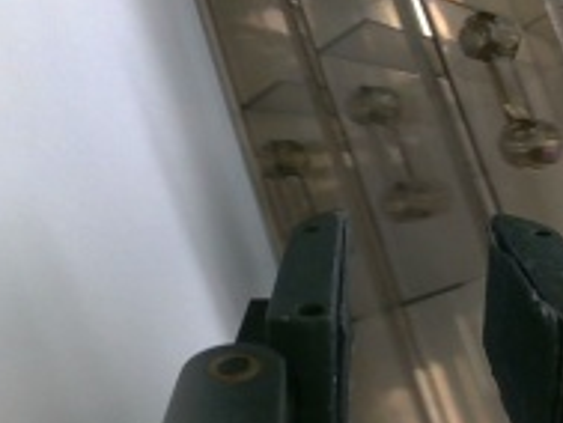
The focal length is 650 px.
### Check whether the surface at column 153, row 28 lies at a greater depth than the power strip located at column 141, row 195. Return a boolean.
Can't see any power strip.

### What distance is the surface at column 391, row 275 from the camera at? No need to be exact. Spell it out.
Seventeen centimetres.

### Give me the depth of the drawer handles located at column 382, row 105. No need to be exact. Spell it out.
Seventeen centimetres.

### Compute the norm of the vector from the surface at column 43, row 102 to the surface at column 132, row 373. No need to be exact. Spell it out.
Seven centimetres.

